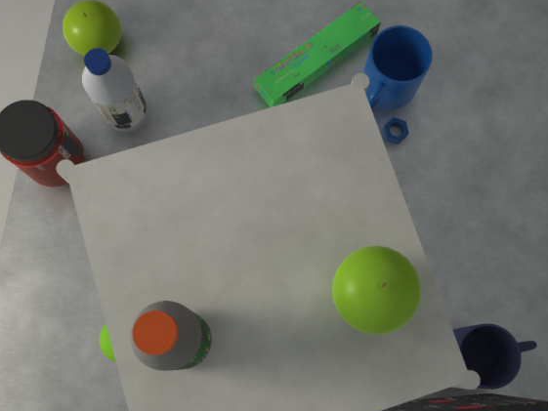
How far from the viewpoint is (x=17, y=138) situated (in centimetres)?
87.0

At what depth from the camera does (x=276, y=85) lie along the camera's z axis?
991mm

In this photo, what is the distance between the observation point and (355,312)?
0.591 m

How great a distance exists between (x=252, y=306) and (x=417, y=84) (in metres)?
0.452

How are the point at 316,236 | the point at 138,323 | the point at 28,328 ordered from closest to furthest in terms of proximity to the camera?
the point at 138,323 < the point at 316,236 < the point at 28,328

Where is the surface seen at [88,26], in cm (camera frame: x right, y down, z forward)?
(-25.6, -24.7, 96.9)

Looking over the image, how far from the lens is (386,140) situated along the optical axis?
1006 mm

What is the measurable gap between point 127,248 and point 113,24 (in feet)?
1.468

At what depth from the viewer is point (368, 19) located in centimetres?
101.5

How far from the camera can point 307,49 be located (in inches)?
39.51

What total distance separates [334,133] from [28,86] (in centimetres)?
132.6

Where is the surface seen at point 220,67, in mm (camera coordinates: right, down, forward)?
(-79, -204, 1034)

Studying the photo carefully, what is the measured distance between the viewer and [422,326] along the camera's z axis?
25.47 inches

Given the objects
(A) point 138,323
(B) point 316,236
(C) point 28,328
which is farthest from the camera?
(C) point 28,328

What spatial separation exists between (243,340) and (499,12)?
0.696 meters

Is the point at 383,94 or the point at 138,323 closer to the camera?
the point at 138,323

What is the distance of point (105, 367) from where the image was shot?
939 millimetres

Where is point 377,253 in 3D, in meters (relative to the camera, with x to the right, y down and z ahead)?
(0.089, 0.041, 0.600)

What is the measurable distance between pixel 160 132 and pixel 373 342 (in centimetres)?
50.4

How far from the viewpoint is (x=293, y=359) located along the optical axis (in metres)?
0.640

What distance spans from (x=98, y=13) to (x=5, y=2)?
1025 mm
